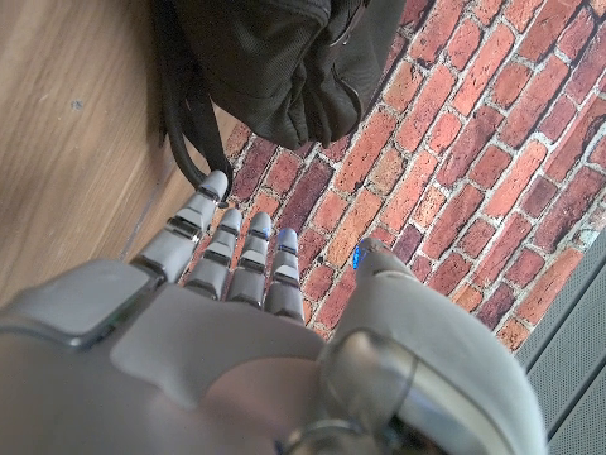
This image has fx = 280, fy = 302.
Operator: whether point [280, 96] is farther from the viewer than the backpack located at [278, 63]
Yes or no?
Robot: yes
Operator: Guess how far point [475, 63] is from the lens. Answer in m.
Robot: 0.681 m
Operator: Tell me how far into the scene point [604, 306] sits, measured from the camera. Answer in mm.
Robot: 1293 mm
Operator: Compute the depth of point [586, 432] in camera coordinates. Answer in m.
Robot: 1.125 m
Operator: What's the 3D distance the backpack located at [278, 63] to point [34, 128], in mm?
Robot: 156 mm
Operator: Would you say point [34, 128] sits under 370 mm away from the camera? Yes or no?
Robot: yes
